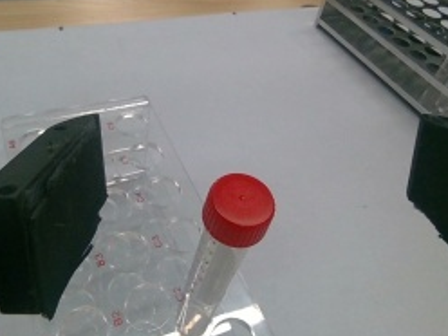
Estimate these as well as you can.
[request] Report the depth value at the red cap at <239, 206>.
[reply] 116 mm
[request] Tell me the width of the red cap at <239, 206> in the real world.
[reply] 20 mm
